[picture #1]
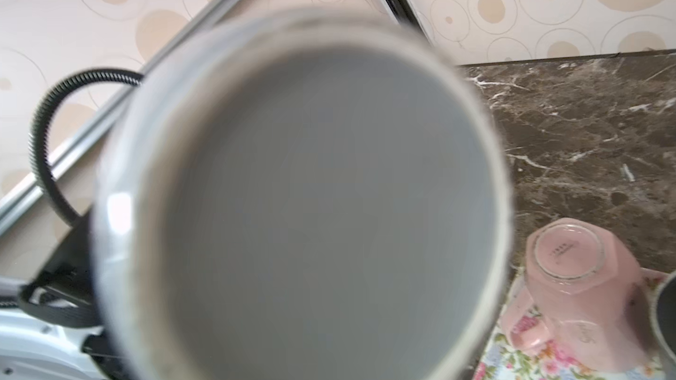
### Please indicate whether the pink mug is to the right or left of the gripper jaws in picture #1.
right

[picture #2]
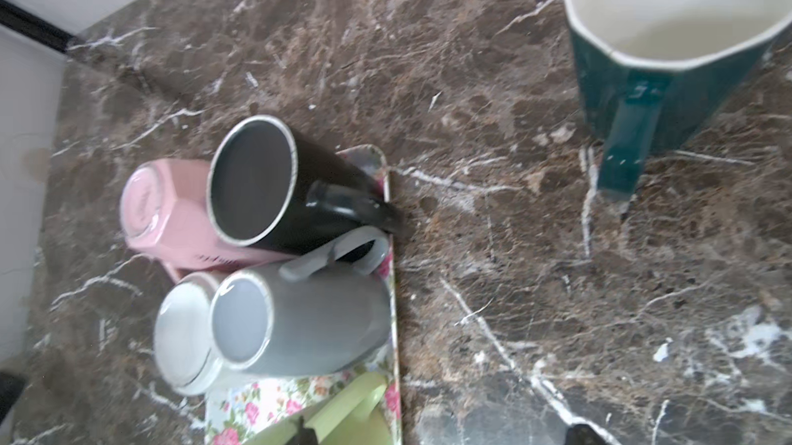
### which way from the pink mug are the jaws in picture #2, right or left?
right

